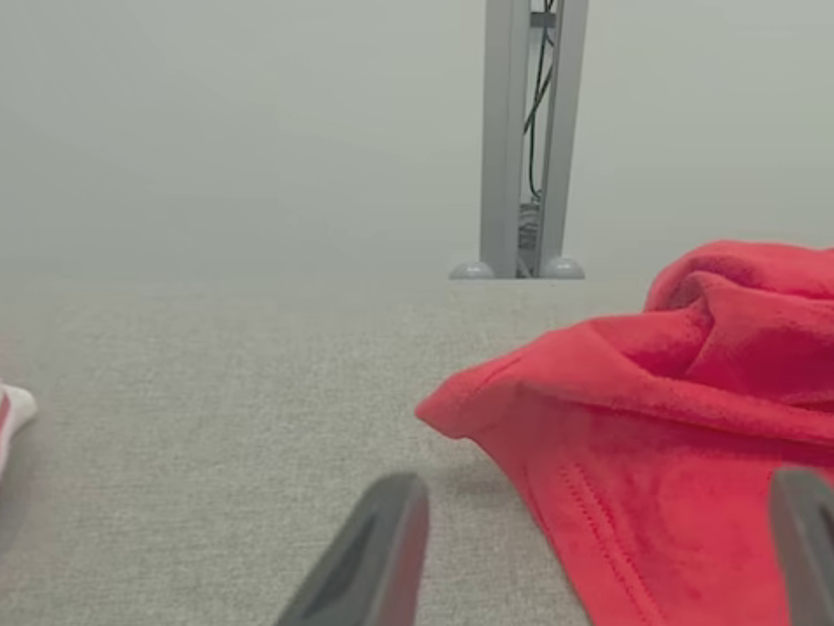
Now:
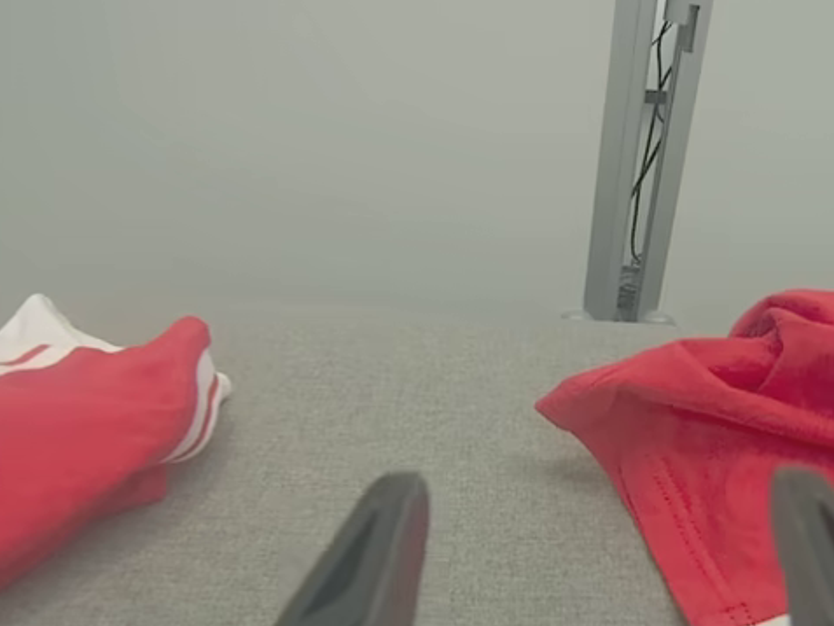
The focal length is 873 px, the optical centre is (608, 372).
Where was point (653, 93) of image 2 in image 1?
[539, 15]
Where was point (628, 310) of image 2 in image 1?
[530, 254]
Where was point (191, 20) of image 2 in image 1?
out of view
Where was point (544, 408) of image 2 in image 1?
[427, 414]
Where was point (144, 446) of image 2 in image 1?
out of view
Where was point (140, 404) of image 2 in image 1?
out of view
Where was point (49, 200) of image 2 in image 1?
out of view
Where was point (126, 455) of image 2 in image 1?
out of view
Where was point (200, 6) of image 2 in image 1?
out of view
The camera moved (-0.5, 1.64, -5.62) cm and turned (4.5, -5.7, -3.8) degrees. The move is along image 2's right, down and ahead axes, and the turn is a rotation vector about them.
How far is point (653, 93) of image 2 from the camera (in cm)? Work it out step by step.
In image 1: (539, 15)
Lens distortion: small
With the camera's turn undone = (539, 15) rotated by (-4.5, 5.7, 3.8) degrees = (648, 92)
Disparity in x = 648 - 653 = -5 px, too small to triangulate
Depth by eye ≈ 70.0 cm
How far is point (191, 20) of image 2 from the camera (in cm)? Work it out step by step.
In image 1: out of view, so can't triangulate
Depth by eye ≈ 62.5 cm
